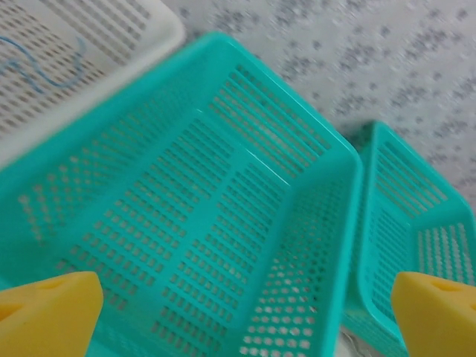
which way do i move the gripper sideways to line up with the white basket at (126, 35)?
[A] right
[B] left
B
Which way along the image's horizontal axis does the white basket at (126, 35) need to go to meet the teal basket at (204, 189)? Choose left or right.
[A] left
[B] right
B
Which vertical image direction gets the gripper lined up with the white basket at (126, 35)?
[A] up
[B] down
A
